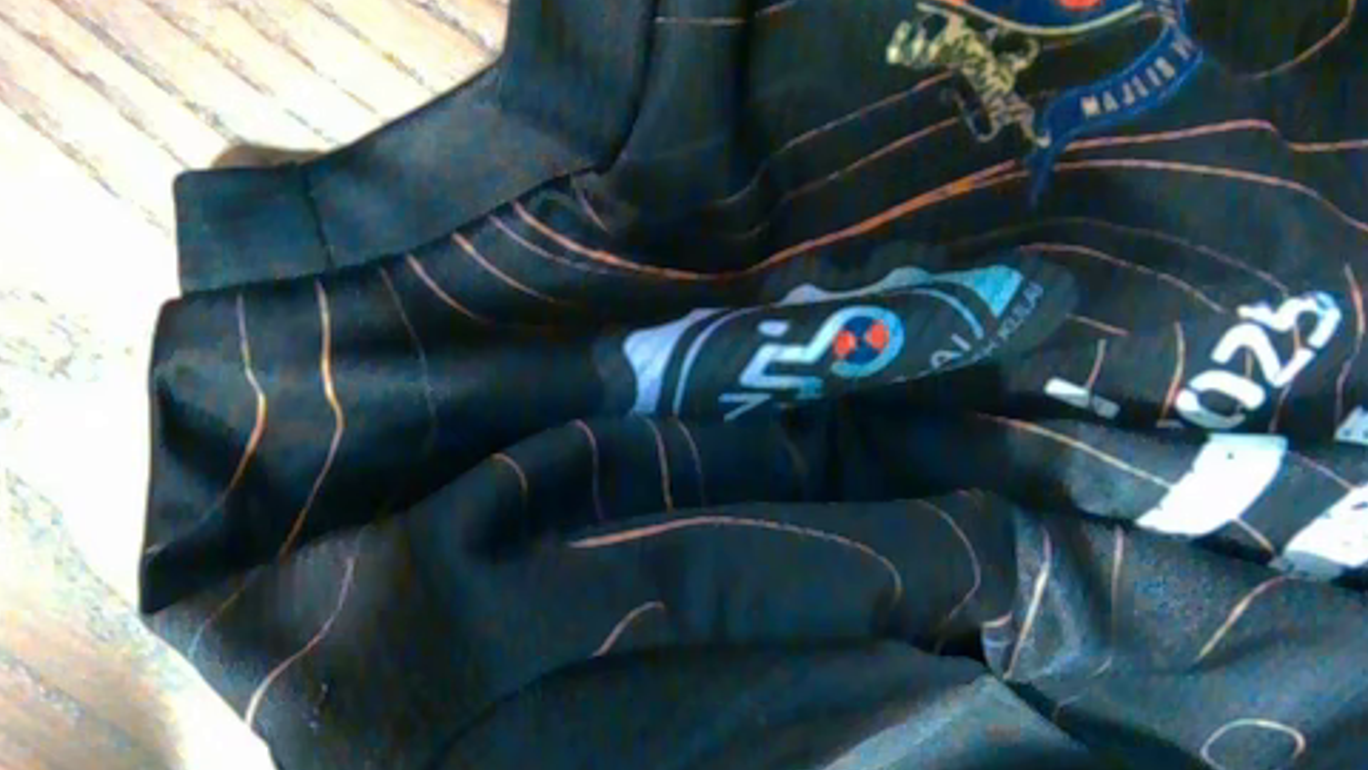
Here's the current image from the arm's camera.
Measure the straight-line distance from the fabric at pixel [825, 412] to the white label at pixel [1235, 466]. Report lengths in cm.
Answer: 5.7 cm
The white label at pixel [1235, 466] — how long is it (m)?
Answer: 0.017 m
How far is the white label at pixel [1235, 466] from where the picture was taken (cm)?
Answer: 12.7 cm
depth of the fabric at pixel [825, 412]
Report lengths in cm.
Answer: 12.8 cm
